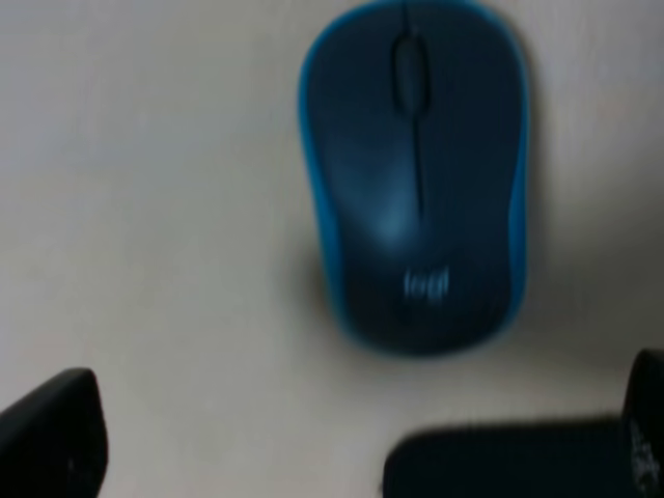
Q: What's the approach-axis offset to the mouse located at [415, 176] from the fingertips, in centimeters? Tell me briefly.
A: Something like 4.4 cm.
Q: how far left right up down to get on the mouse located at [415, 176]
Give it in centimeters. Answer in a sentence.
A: I'd say 1.5 cm right and 3.4 cm up.
